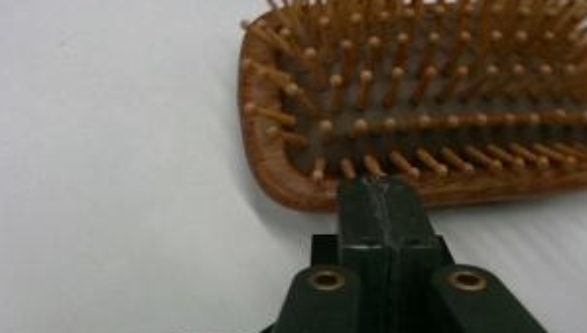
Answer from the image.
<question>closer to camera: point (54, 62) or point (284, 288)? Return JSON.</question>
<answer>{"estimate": "point (284, 288)"}</answer>
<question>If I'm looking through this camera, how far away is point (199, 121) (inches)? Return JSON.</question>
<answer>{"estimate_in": 5.9}</answer>
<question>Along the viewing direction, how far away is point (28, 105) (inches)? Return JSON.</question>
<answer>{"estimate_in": 5.9}</answer>
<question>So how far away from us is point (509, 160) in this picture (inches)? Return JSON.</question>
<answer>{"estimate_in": 4.7}</answer>
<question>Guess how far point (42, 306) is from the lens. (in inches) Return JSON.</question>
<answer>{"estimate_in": 4.6}</answer>
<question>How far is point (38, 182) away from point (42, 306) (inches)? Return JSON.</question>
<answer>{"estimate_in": 1.5}</answer>
